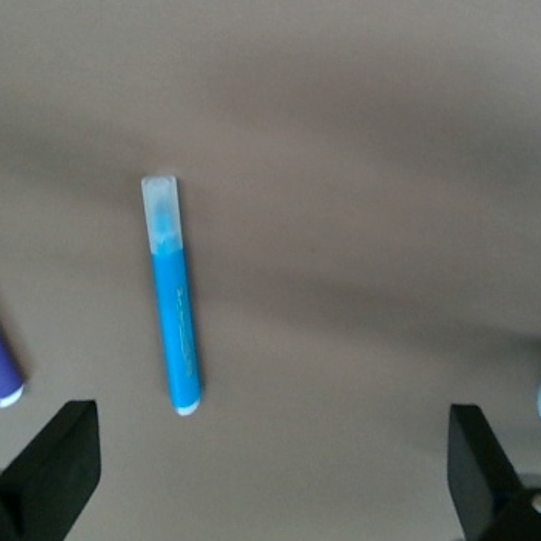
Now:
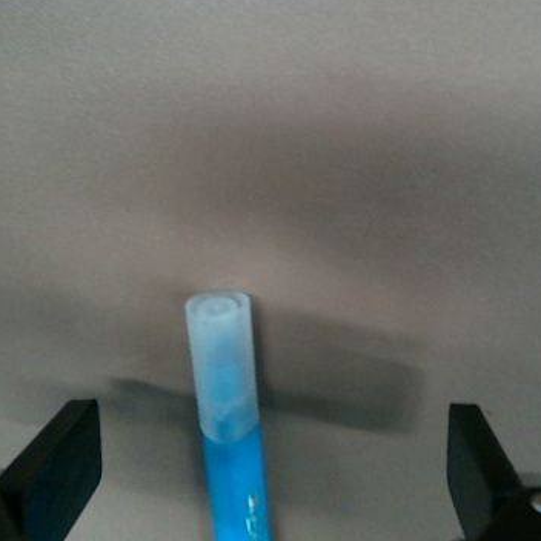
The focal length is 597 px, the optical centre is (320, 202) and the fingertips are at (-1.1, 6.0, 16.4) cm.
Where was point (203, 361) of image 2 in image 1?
[150, 210]
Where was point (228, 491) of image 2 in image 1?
[165, 284]
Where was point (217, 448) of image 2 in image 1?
[158, 258]
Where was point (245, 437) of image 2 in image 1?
[174, 253]
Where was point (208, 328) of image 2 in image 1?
[153, 192]
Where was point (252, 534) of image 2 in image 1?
[179, 310]
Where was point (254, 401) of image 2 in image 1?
[179, 234]
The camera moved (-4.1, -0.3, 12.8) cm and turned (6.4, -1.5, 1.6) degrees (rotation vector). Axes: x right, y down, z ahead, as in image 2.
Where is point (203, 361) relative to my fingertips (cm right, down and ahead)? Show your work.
Same point in image 1: (150, 210)
Lens distortion: small
Without the rotation = (150, 210) rotated by (-6.4, 1.5, -1.6) degrees = (167, 281)
Shift in y = 281 − 361 = -80 px
Pixels from centre = 281 − 202 = 79 px
Depth = (focal length × move down − pixels from centre × move ahead) ÷ shift = (597 × (-0.3) − 79 × 12.8) ÷ (-80) = (-179.1 − 1011.2) ÷ (-80) = -1190.3 ÷ (-80) = 14.9 cm
Right of the camera = (x − centre x) × depth ÷ focal length = (203 − 320) × 14.9 ÷ 597 = -2.9 cm
Down from the camera = (y − centre y) × depth ÷ focal length = (361 − 202) × 14.9 ÷ 597 = 4.0 cm
From the fingertips = (right, down, depth) − fingertips = (-2.9, 4.0, 14.9) − (-1.1, 6.0, 16.4) = (-1.8, -2.0, -1.5) cm
Would the fingertips close on that exact spot? no
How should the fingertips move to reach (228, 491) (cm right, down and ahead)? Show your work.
Same point in image 1: (165, 284)
Lens distortion: small
Without the rotation = (165, 284) rotated by (-6.4, 1.5, -1.6) degrees = (182, 357)
Shift in y = 357 − 491 = -134 px
Pixels from centre = 357 − 202 = 155 px
Depth = (focal length × move down − pixels from centre × move ahead) ÷ shift = (597 × (-0.3) − 155 × 12.8) ÷ (-134) = (-179.1 − 1984) ÷ (-134) = -2163.1 ÷ (-134) = 16.1 cm
Right of the camera = (x − centre x) × depth ÷ focal length = (228 − 320) × 16.1 ÷ 597 = -2.5 cm
Down from the camera = (y − centre y) × depth ÷ focal length = (491 − 202) × 16.1 ÷ 597 = 7.8 cm
From the fingertips = (right, down, depth) − fingertips = (-2.5, 7.8, 16.1) − (-1.1, 6.0, 16.4) = (-1.4, 1.8, -0.3) cm
Would the fingertips close on that exact spot? no
